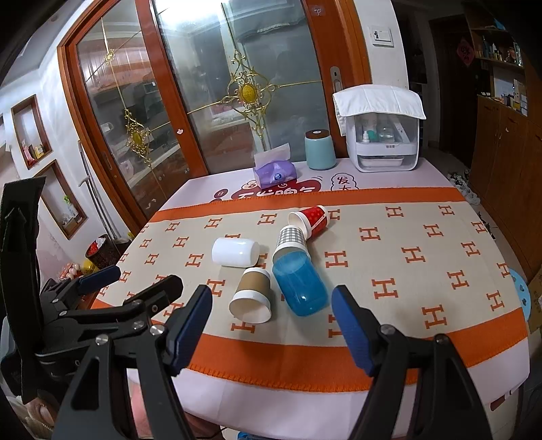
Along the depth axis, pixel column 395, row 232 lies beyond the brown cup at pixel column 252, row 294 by 11.0cm.
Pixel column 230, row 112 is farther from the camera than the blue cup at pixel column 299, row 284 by 44.0cm.
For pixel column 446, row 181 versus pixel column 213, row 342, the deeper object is pixel column 446, row 181.
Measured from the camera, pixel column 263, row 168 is 68.7cm away.
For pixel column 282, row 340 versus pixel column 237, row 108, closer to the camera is pixel column 282, row 340.
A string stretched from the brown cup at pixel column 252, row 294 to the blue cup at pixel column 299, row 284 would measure 7.8cm.
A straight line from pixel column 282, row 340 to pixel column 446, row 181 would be 72.9cm long.
